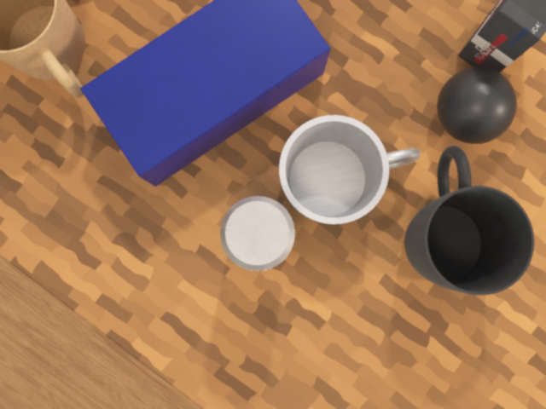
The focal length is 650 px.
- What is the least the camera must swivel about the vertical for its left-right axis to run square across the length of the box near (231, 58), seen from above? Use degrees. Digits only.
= 55
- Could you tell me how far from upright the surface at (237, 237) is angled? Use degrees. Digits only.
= 90
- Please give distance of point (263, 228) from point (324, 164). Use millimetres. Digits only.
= 150
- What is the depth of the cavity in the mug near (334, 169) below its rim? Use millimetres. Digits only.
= 64
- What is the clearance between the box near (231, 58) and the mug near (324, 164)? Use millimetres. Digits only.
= 39
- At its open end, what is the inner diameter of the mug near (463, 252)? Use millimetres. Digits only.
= 78
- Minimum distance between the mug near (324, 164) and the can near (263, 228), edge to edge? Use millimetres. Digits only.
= 10
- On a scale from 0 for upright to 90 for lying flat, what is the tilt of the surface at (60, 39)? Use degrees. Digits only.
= 3
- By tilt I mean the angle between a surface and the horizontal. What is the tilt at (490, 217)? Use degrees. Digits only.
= 86
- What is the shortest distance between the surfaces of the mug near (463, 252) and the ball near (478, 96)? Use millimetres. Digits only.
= 19
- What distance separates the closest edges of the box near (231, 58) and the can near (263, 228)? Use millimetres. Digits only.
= 67
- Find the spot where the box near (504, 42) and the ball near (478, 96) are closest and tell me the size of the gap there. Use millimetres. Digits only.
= 7
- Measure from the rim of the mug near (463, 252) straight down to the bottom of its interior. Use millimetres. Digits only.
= 103
